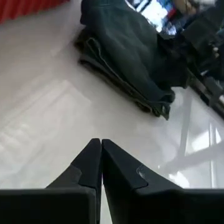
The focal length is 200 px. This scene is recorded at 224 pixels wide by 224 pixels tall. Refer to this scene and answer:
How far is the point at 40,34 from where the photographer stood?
0.36 meters

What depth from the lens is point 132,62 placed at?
39.3cm

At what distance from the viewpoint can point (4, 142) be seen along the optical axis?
0.701ft

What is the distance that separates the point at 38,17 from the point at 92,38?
0.398 feet

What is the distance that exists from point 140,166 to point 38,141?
0.647 feet

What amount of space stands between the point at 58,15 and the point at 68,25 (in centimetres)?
3.1

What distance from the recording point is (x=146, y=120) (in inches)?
16.68

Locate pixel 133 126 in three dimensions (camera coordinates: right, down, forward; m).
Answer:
(0.038, 0.027, 0.385)

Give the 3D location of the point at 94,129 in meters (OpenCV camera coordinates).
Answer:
(-0.029, 0.028, 0.316)

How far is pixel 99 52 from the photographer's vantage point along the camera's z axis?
0.37 m

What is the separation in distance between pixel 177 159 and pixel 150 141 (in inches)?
2.74

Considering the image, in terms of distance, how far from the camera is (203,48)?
392mm

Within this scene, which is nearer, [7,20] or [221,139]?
[7,20]

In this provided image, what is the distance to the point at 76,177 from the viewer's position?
0.06 metres

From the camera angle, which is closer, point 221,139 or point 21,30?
point 21,30

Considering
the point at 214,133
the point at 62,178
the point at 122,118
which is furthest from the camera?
the point at 214,133

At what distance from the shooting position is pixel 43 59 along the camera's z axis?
1.075 feet
